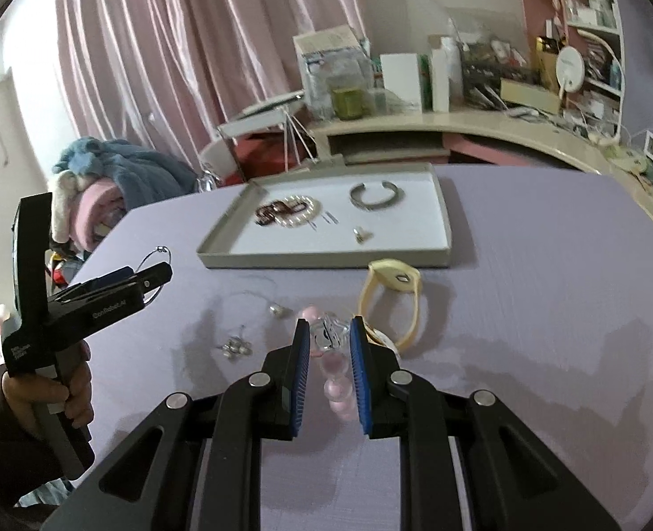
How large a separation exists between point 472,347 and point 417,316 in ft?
0.181

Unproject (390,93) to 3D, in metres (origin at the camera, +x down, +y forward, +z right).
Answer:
(-0.500, 0.668, 0.185)

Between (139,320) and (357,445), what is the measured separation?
1.003 ft

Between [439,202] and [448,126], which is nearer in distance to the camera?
[439,202]

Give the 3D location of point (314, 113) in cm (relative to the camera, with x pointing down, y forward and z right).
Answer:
(-44.4, 71.8, -3.8)

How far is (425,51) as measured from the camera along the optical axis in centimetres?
77.2

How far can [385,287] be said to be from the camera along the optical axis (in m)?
0.258

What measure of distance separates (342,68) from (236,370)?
78.7 cm

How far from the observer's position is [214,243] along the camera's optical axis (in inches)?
13.86

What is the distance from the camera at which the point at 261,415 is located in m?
0.068

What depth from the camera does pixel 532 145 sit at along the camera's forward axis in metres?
0.478

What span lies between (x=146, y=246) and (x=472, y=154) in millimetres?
804

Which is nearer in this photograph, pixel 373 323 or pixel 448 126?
pixel 373 323

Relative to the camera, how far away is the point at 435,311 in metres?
0.227

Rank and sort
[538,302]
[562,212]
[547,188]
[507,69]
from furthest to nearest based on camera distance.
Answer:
[507,69], [547,188], [562,212], [538,302]

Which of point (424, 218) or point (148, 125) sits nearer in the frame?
point (424, 218)

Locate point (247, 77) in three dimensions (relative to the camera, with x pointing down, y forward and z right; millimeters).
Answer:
(-757, 886, -324)

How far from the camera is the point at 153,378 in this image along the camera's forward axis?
0.755ft

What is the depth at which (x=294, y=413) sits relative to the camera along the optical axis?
0.071m

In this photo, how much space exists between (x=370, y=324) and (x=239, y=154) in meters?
0.745

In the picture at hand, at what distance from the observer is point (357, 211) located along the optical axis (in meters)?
0.355

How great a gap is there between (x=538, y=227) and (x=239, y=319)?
367 mm

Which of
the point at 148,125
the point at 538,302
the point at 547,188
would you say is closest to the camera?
the point at 538,302
